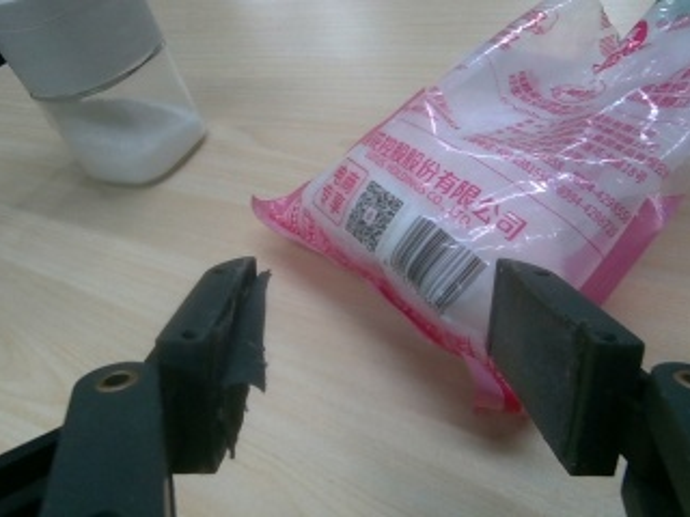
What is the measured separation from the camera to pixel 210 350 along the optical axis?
0.069 metres

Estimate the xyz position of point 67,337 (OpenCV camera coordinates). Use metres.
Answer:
(-0.134, 0.038, 0.222)

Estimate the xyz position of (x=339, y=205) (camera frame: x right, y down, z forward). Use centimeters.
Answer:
(-0.2, -2.1, 18.5)

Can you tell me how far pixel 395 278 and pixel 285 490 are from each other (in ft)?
0.259

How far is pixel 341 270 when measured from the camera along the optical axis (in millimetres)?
215

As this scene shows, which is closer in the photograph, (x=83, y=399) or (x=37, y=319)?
(x=83, y=399)

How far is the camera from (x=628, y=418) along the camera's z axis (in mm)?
70

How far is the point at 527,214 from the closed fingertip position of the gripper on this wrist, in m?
0.061

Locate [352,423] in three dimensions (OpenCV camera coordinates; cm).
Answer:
(0.3, 5.8, 16.5)

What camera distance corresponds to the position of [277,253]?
0.232 m

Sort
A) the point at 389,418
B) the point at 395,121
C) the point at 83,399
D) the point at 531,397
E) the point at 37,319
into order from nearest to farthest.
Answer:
the point at 83,399 < the point at 531,397 < the point at 389,418 < the point at 395,121 < the point at 37,319

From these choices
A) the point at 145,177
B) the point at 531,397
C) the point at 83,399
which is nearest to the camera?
the point at 83,399

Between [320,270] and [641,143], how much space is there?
0.132 metres

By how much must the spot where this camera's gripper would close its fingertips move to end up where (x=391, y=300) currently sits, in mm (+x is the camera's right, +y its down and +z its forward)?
(11, 8, 54)

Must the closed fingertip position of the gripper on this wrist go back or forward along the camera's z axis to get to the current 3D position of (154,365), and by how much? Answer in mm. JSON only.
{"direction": "back", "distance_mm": 44}

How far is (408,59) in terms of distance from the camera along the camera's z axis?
34.3 cm

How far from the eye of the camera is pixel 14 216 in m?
0.310

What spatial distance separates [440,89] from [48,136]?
13.96 inches

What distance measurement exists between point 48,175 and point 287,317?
25.4cm

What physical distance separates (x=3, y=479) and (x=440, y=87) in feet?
0.589

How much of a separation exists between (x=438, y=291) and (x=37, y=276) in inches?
9.17

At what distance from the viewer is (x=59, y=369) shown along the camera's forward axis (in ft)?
0.686

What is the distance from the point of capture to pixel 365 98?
317mm

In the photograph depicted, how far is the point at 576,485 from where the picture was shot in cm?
13.8

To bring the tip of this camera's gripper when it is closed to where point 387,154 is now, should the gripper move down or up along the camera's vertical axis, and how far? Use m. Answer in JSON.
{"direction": "up", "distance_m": 0.046}

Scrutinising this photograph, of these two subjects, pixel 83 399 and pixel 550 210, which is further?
pixel 550 210

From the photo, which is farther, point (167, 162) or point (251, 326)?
point (167, 162)
